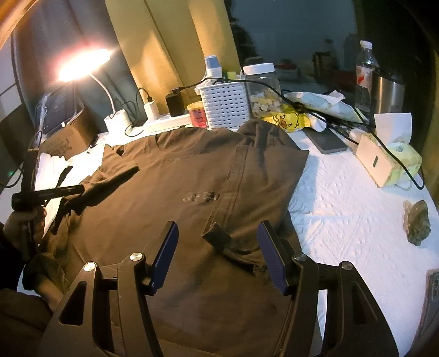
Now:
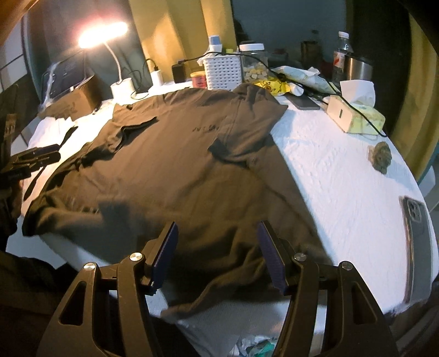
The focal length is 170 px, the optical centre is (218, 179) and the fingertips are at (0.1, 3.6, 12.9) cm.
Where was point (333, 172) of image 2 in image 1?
[363, 263]
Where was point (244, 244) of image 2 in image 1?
out of view
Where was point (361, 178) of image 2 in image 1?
[393, 259]
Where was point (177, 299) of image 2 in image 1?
out of view
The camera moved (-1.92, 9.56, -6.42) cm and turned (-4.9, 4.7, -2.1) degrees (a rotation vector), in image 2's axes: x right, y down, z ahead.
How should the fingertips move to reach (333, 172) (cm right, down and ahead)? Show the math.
Match in image 1: (363, 263)
Lens distortion: too large to triangulate
Estimated depth ≈ 19.8 cm
Right of the camera ≈ 16.1 cm
Down from the camera ≈ -0.9 cm
From the fingertips = (right, down, depth) - fingertips = (16.1, -0.9, 19.8) - (0.1, 3.6, 12.9) = (16.0, -4.5, 6.9) cm
Would the fingertips close on that exact spot? no
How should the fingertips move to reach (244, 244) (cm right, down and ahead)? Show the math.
Match in image 1: out of view, so can't triangulate
Estimated depth ≈ 13.6 cm
Right of the camera ≈ 2.2 cm
Down from the camera ≈ 5.6 cm
From the fingertips = (right, down, depth) - fingertips = (2.2, 5.6, 13.6) - (0.1, 3.6, 12.9) = (2.1, 2.0, 0.7) cm
Would the fingertips close on that exact spot? no
